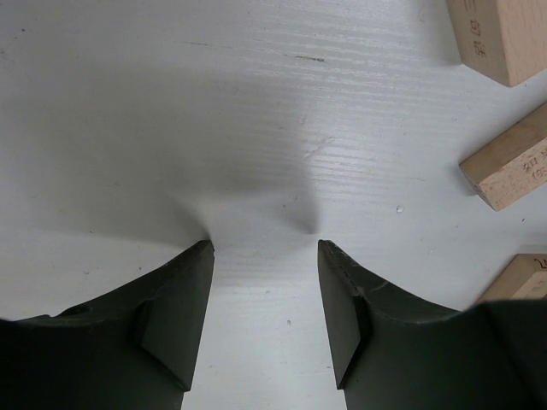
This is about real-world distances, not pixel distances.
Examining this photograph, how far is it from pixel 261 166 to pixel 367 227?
6.3 cm

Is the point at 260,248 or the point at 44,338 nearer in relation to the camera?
the point at 44,338

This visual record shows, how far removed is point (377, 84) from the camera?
11.4cm

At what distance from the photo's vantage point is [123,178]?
121 mm

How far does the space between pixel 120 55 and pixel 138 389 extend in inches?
3.50

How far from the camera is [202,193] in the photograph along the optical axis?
0.430ft

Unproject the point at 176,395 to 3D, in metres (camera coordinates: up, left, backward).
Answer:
(-0.055, 0.030, -0.099)

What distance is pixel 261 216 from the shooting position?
5.64 inches

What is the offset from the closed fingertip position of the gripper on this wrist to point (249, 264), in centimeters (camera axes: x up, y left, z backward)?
(-1.0, 0.7, -1.2)

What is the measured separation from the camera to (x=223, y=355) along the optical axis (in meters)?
0.21

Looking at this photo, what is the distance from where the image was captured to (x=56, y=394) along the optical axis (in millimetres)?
52

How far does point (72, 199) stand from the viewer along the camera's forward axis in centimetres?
12.3

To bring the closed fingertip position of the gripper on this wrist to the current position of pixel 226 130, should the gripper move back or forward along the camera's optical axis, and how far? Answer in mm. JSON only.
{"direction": "back", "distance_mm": 34}

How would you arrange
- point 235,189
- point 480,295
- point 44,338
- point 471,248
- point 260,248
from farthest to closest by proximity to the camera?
point 480,295
point 471,248
point 260,248
point 235,189
point 44,338

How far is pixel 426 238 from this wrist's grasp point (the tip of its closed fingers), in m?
0.09

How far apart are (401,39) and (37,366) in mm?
122

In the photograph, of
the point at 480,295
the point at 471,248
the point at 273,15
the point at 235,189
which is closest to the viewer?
the point at 273,15

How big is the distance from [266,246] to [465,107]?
0.324 ft

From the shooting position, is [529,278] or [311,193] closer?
[311,193]

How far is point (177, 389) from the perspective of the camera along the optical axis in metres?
0.10

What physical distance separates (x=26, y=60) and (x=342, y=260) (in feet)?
0.37

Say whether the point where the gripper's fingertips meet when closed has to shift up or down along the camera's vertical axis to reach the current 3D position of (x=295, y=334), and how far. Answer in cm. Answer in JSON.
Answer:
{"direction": "down", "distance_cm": 6.2}

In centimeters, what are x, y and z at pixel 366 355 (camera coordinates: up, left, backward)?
(-3.0, -1.8, -6.8)

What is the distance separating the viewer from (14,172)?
0.371 ft

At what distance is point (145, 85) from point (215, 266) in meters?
0.09

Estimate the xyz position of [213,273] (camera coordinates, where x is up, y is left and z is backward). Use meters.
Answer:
(-0.031, 0.030, -0.162)
